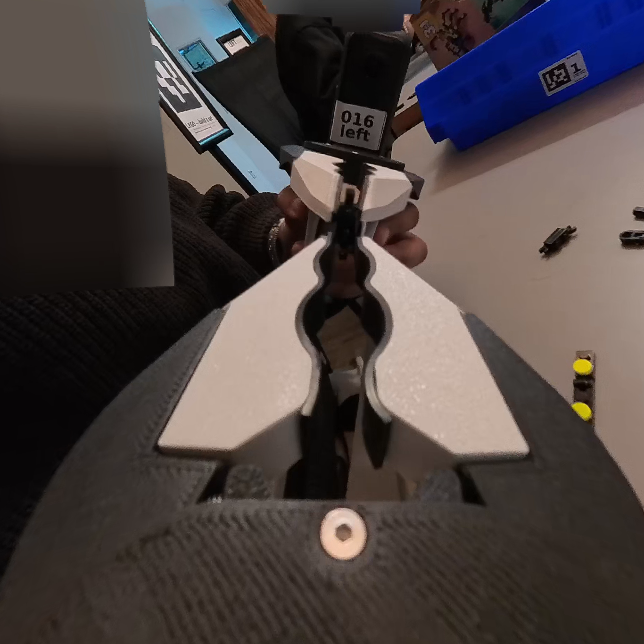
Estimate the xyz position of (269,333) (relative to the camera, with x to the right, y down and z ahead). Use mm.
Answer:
(-12, 1, 89)

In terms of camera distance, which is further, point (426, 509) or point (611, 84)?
point (611, 84)

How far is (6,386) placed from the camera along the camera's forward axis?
7.10 inches

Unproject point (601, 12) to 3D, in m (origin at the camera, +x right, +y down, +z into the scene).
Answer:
(0.260, -0.289, 0.300)

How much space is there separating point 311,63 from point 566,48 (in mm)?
788

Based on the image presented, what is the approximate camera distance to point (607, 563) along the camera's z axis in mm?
53

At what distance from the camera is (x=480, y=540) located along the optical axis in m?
0.053

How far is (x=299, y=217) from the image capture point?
0.786 feet

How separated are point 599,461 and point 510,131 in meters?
0.462

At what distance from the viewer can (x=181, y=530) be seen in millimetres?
56

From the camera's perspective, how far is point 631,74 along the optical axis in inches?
12.81

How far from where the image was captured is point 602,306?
0.669 feet

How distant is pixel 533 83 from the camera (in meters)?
0.366

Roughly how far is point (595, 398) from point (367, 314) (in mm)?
142

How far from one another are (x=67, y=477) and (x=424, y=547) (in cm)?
5.5

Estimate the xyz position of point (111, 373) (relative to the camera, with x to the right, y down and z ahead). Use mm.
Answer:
(-113, 24, 218)

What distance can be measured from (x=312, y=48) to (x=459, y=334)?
3.804 feet

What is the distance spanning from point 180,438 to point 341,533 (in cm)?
3.2

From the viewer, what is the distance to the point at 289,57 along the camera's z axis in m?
0.970
